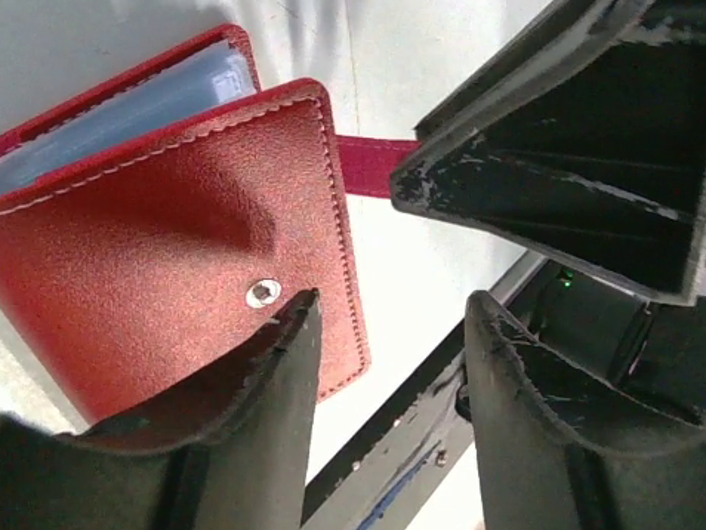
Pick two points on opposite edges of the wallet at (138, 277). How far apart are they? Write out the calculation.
True size ≈ 7.6 cm
Endpoints: (23, 335), (342, 176)
Apparent size = √((342 − 23)² + (335 − 176)²) = 356 px
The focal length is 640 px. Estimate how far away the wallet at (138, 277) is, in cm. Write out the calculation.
Distance = focal length × true size / apparent size = 640 × 7.6 / 356 = 13.7 cm
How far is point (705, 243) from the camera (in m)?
0.132
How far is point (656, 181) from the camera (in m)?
0.137
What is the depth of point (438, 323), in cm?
33.8
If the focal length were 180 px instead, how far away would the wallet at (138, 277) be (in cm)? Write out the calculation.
Distance = focal length × true size / apparent size = 180 × 7.6 / 356 = 3.8 cm
